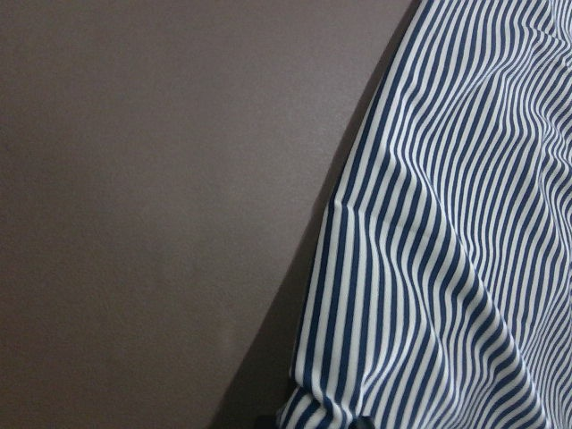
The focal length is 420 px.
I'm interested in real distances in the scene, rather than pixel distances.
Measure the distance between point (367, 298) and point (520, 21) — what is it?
0.696 feet

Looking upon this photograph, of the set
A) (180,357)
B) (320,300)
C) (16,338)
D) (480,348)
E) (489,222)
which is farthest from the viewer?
(489,222)

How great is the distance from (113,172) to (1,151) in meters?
0.032

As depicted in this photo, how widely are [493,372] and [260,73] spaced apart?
0.173 m

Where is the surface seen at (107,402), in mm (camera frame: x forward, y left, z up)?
(134, 58, -60)

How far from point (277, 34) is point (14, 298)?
0.138 meters

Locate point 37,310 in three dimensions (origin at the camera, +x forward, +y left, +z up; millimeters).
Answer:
(126, 76, -29)

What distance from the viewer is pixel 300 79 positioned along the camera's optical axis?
0.591ft

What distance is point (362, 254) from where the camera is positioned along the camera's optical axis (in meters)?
0.173

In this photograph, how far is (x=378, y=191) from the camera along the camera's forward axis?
0.609 ft

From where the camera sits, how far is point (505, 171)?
0.236 metres

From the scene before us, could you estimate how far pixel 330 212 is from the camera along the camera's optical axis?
0.590ft

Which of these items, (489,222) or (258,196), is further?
(489,222)

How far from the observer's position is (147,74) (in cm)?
14.8

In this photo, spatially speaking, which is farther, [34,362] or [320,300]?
[320,300]

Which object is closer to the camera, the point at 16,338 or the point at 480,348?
the point at 16,338

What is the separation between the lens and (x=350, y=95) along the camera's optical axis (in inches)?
7.61

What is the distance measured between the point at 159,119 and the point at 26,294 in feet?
0.234

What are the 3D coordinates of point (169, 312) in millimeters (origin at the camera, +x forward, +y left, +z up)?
(145, 41, -33)

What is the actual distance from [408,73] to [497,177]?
8.0cm

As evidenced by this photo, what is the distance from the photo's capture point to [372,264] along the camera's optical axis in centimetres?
17.3

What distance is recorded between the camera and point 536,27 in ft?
0.872

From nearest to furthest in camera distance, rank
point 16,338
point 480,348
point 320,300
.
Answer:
point 16,338, point 320,300, point 480,348
